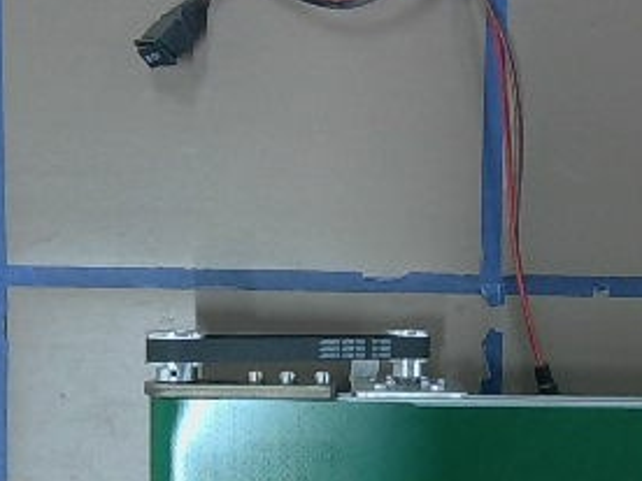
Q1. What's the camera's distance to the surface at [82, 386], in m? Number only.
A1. 0.526

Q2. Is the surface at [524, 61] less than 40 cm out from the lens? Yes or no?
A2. No.

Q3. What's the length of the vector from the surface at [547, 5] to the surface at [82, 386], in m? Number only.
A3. 0.288

